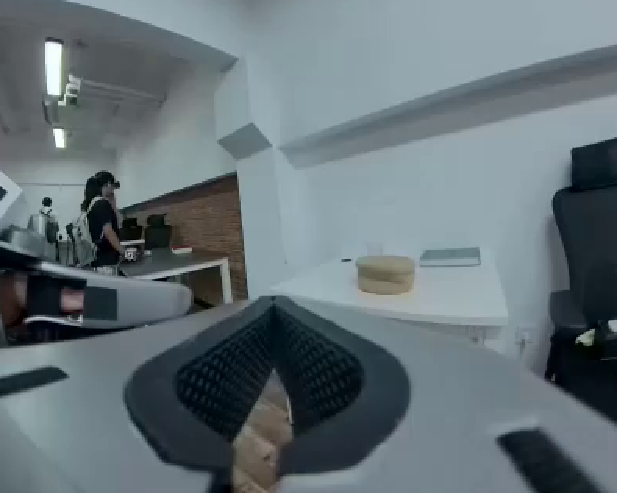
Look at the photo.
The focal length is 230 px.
[INFO] range to the box at x=388, y=272: 0.79 metres.
[INFO] point x=64, y=172 depth beyond point x=88, y=49: 2.46 metres.
[INFO] point x=119, y=92 distance to camera: 2.13 metres.
[INFO] point x=485, y=148 depth estimate: 0.90 metres.
